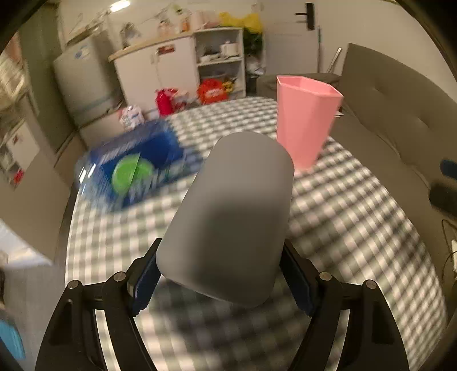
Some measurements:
The grey cup at 232,211 is how far from the camera? Give it in millimetres.
84 mm
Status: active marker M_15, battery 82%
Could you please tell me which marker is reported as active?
M_15
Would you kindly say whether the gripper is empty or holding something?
The gripper is holding a grey tapered object.
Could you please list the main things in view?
Black gripper fingers, grey tapered object, pink cup-like object, blue see-through object, striped tabletop, cabinets
How wide must the gripper open to fit around the grey cup at 232,211? Give it in millimetres.
59 mm
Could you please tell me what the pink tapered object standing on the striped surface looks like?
An upside-down cup
